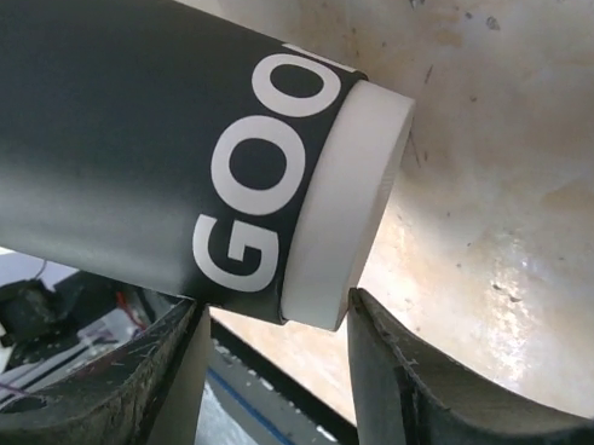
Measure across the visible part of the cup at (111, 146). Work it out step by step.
Physical size ≈ 6.8 cm
Endpoints: (62, 263), (173, 1)
Size in the image = √((173 − 62)² + (263 − 1)²) = 285 px
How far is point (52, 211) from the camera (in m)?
0.115
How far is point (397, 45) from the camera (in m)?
0.134
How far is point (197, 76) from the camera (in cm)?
10.9
